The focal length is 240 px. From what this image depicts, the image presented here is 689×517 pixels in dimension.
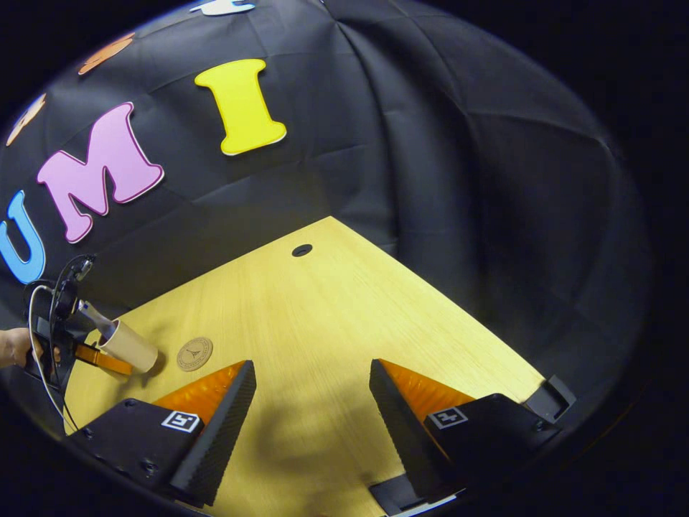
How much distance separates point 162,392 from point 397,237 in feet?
2.514

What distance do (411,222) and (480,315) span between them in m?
0.390

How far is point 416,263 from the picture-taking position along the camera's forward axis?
0.700 metres

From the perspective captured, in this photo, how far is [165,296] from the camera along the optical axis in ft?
1.793

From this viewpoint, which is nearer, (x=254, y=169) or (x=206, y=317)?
(x=206, y=317)

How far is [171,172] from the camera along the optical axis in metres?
0.403

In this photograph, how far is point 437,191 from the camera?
539mm

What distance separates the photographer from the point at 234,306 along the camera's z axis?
432mm

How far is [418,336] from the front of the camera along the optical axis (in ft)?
0.905

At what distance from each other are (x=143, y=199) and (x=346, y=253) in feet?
1.719

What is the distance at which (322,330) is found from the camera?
327 millimetres

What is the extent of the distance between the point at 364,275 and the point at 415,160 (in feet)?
1.207

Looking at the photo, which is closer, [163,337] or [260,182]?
[163,337]

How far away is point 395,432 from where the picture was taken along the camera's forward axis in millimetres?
81

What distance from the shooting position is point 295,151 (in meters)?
0.532

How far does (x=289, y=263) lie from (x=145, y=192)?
0.426 metres

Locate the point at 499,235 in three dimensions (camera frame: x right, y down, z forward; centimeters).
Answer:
(36.4, -6.1, 45.0)

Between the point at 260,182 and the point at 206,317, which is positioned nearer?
the point at 206,317

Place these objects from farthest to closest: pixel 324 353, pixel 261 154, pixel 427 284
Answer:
pixel 261 154 → pixel 427 284 → pixel 324 353

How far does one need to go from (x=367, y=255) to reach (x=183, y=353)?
1.422 feet

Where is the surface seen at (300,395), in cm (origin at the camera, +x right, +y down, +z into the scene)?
(-4.7, 18.9, 23.3)

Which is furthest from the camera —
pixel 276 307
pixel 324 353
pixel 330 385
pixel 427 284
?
pixel 276 307

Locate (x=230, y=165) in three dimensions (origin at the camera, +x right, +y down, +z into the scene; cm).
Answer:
(-27.1, -26.4, 47.6)
